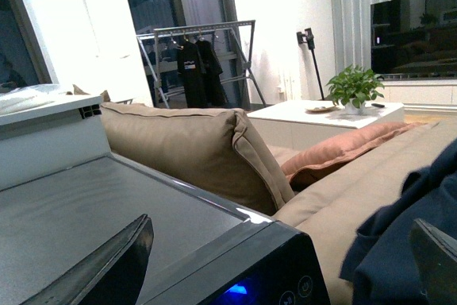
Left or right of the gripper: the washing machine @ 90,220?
left
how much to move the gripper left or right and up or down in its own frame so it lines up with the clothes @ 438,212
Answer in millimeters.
138 millimeters to the right, then 84 millimeters down
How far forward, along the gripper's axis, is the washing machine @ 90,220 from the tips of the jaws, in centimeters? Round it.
21 centimeters
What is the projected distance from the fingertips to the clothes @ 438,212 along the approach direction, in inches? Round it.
4 inches
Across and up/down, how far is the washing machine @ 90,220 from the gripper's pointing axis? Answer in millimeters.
195 millimeters to the left, then 172 millimeters down
